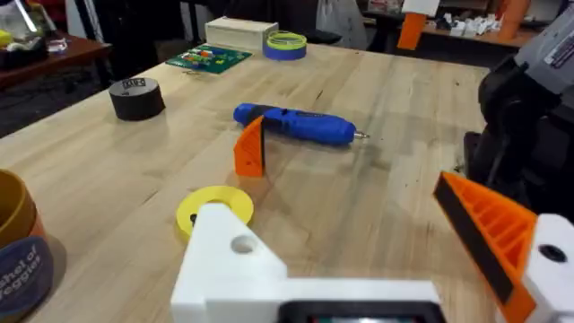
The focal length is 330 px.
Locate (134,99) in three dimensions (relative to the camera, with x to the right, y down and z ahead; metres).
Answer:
(-0.262, -0.115, 0.572)

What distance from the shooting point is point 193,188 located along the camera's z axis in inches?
17.37

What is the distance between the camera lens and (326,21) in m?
1.540

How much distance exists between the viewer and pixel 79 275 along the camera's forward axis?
331 millimetres

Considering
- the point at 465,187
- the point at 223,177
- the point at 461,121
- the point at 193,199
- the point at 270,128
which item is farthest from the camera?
the point at 461,121

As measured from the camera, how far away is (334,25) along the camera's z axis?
5.100ft

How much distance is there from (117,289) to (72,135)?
348 millimetres

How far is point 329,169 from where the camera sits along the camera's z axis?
0.480 m

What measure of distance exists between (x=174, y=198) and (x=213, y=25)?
2.337 ft

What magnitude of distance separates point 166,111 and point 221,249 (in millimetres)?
552

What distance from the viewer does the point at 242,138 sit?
43.2cm

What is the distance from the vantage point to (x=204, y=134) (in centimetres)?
55.8

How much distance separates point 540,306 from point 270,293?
11.1cm

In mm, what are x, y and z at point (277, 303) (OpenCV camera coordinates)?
(-2, 40, 95)

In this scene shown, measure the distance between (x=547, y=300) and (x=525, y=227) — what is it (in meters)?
0.034

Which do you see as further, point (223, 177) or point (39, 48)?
point (39, 48)

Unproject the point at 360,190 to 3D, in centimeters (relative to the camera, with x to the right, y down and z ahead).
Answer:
(10.4, 3.5, 44.3)

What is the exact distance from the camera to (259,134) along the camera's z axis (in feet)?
1.396

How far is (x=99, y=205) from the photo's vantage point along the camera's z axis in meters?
0.415

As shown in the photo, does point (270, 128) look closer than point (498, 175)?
No

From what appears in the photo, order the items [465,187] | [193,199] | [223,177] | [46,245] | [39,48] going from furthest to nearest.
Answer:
[39,48] > [223,177] > [193,199] > [46,245] > [465,187]

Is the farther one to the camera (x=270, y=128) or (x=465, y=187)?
(x=270, y=128)

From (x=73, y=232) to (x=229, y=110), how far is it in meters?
0.341
